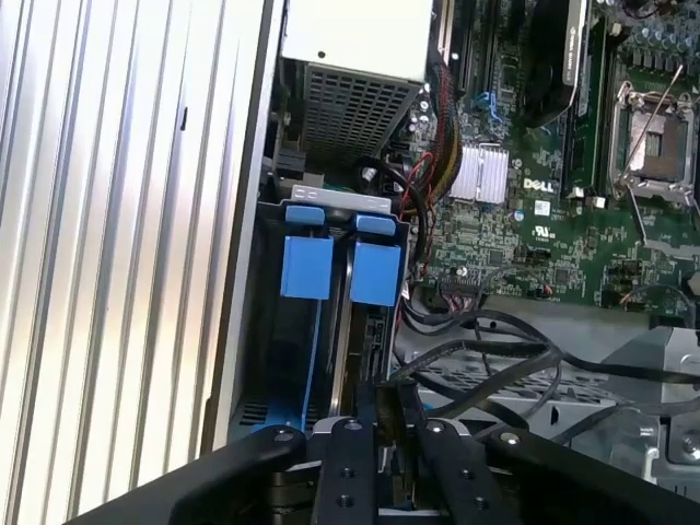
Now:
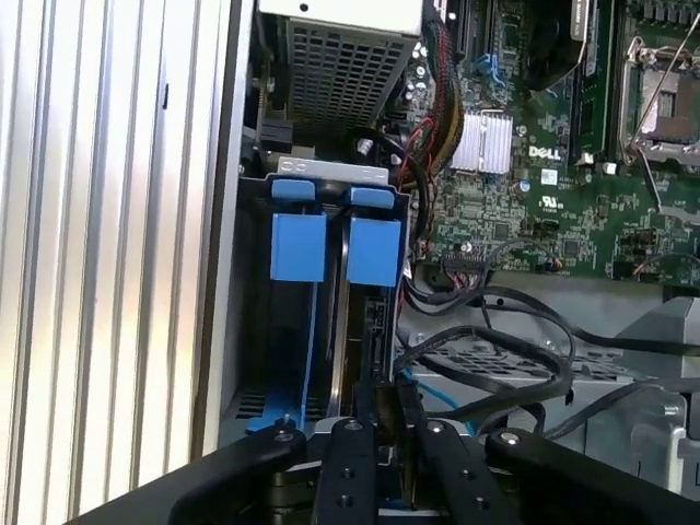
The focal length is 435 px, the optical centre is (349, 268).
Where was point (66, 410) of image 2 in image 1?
[72, 413]
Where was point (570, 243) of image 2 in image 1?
[561, 271]
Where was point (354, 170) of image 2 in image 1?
[361, 199]
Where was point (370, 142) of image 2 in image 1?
[374, 170]
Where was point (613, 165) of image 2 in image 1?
[602, 199]
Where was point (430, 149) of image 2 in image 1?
[430, 180]
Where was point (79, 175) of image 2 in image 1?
[99, 189]
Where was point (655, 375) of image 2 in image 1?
[634, 400]
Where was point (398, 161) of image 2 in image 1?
[400, 189]
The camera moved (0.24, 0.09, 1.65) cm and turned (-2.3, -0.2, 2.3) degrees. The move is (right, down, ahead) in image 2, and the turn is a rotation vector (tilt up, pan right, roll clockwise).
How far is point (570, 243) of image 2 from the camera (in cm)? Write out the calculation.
Same point in image 1: (561, 271)
Lens distortion: small
Corrected for the turn = (561, 271) rotated by (2.3, 0.2, -2.3) degrees = (563, 245)
Parallax in x = 563 − 570 = -7 px, too small to triangulate
Depth ≈ 33.1 cm
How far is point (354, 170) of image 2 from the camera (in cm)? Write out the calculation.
Same point in image 1: (361, 199)
Lens distortion: small
Corrected for the turn = (361, 199) rotated by (2.3, 0.2, -2.3) degrees = (359, 181)
Parallax in y = 181 − 170 = 11 px
Pixels from centre = 181 − 268 = -87 px
Depth = (focal length × move down − pixels from centre × move ahead) ÷ parallax = (435 × 0.09 − (-87) × 1.65) ÷ 11 = (39.15 − (-143.55)) ÷ 11 = 182.7 ÷ 11 = 16.6 cm
